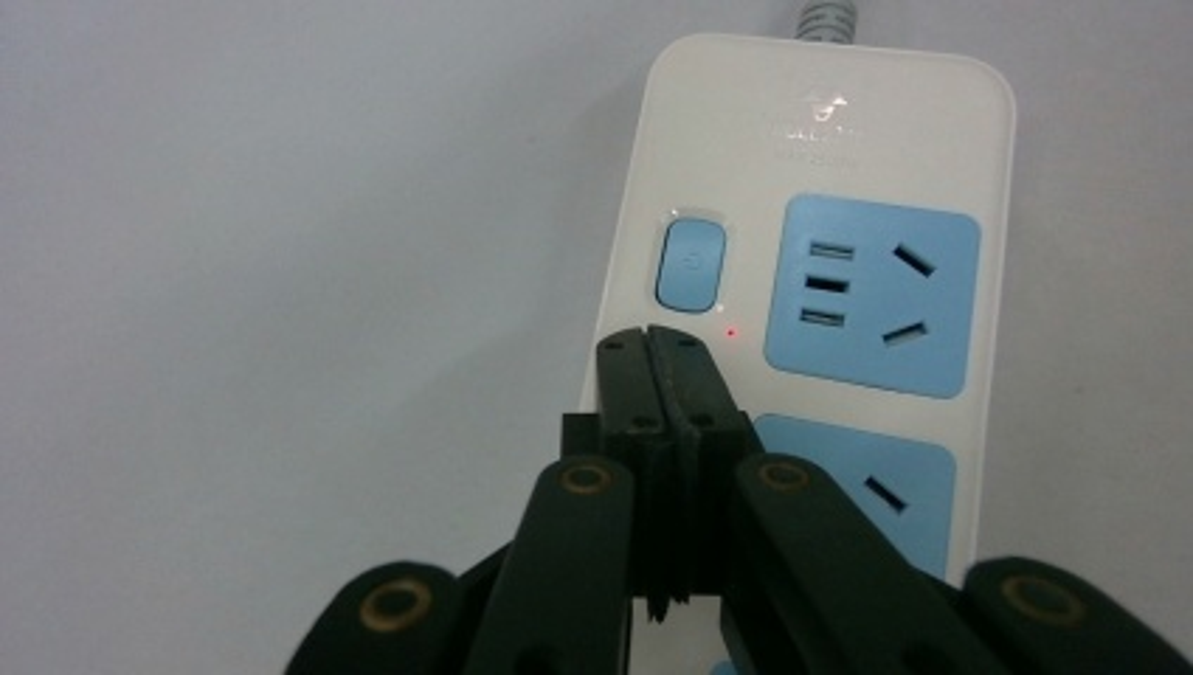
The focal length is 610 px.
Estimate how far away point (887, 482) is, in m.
0.10
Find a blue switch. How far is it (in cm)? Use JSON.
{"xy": [693, 248], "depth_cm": 11.7}
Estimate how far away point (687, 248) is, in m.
0.12
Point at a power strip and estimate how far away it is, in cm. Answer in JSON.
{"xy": [808, 240], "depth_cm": 11.4}
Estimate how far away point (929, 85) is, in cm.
11.7
